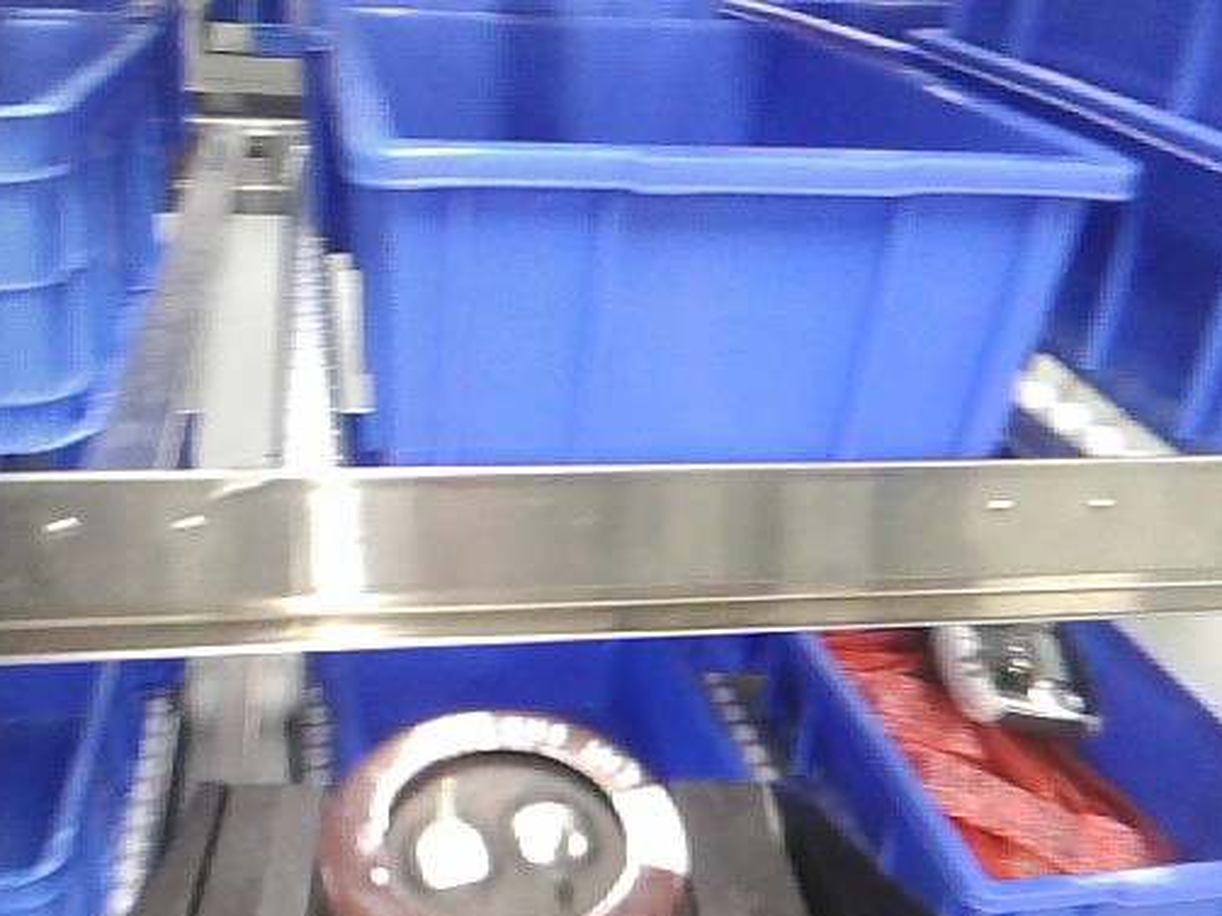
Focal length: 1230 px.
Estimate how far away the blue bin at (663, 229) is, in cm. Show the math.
Actual size ≈ 34.7 cm
Edges: (350, 233), (1081, 226)
Size in the image = √((1081 - 350)² + (233 - 226)²) = 731 px
Distance from the camera = focal length · actual size / size in the image = 1230 · 34.7 / 731 = 58.4 cm
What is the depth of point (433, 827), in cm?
9.8
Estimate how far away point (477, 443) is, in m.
0.604
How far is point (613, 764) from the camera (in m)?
0.101
